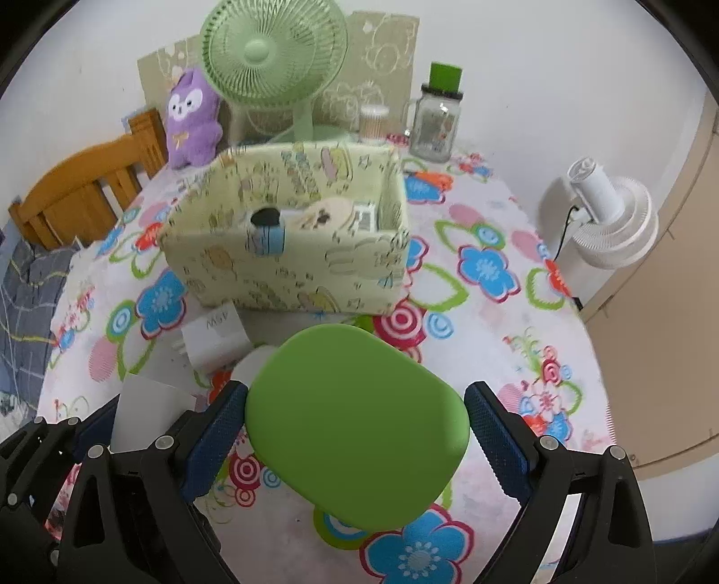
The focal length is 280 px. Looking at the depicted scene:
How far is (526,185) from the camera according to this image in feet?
2.005

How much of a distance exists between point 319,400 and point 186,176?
0.529 metres

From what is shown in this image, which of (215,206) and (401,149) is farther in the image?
(401,149)

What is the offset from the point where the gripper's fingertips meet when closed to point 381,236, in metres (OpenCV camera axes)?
(0.014, -0.082, 0.045)

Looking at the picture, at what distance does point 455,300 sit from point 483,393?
0.593ft

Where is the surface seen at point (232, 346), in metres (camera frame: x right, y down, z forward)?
(-0.102, 0.032, 0.209)

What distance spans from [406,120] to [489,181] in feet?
0.765

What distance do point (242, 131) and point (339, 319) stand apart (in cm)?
52.6

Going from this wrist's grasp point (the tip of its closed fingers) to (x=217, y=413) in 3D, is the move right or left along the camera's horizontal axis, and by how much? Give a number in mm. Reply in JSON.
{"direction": "left", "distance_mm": 51}

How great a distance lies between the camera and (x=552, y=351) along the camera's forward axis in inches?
9.34

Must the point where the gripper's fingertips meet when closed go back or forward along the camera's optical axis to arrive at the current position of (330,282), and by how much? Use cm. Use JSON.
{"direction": "forward", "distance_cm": 8.1}

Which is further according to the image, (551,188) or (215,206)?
(551,188)

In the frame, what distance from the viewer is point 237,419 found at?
9.8cm

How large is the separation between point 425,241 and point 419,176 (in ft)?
0.529

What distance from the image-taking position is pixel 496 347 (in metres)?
0.240

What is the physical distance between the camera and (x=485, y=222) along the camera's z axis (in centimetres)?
34.7

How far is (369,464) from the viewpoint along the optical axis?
0.095m

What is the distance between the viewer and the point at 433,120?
1.221 feet

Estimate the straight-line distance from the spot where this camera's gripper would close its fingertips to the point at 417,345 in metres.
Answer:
0.123

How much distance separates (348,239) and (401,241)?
0.035m

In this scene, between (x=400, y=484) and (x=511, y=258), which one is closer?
(x=400, y=484)

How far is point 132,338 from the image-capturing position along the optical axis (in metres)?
0.230

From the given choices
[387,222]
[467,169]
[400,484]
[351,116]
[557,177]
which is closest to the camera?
[400,484]

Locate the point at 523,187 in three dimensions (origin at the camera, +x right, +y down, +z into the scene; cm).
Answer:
(46.3, -33.7, 61.9)

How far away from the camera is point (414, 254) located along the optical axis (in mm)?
301

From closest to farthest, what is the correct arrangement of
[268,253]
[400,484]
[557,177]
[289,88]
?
[400,484], [268,253], [289,88], [557,177]

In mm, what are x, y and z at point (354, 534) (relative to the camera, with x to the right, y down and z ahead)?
(-2, 165, 151)
